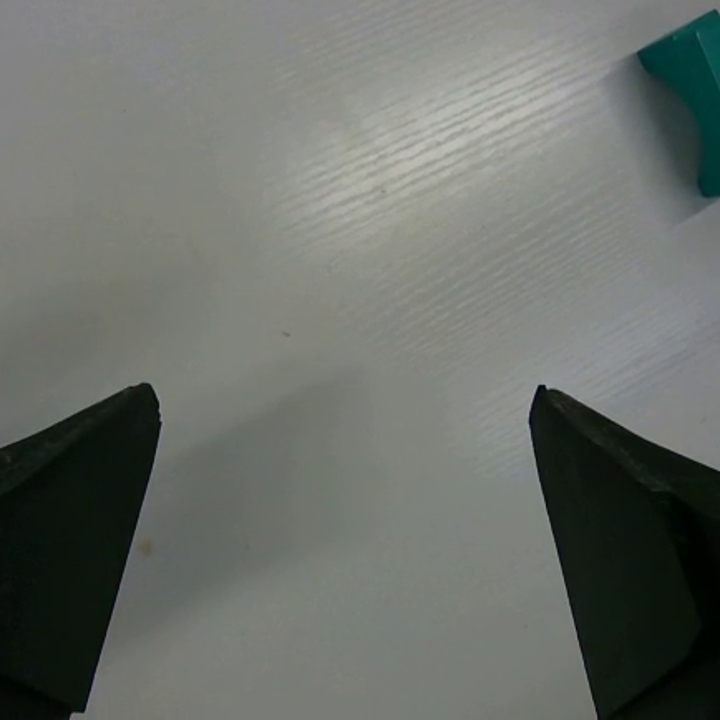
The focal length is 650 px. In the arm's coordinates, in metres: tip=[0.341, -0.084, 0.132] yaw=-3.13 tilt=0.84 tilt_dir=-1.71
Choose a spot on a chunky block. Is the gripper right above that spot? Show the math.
Chunky block: at (714, 63)
Going straight down, the gripper lands at: (304, 355)
Error right in the picture ~ 0.162 m
Error up in the picture ~ 0.116 m
Picture right, in the arm's axes = (cos(yaw), sin(yaw)) = (cos(-3.13), sin(-3.13)) = (-1.000, -0.012)
Picture up, in the arm's axes = (-sin(yaw), cos(yaw)) = (0.012, -1.000)
Move = error right * picture right + error up * picture up = 0.162 * (-1.000, -0.012) + 0.116 * (0.012, -1.000) = (-0.161, -0.118) m
New position = tip + move = (0.341, -0.084) + (-0.161, -0.118) = (0.180, -0.202) m
Distance to move = sqrt((-0.161)**2 + (-0.118)**2) = 0.200 m
Lined up (within 0.02 m)? 0.200 >= 0.02, so no
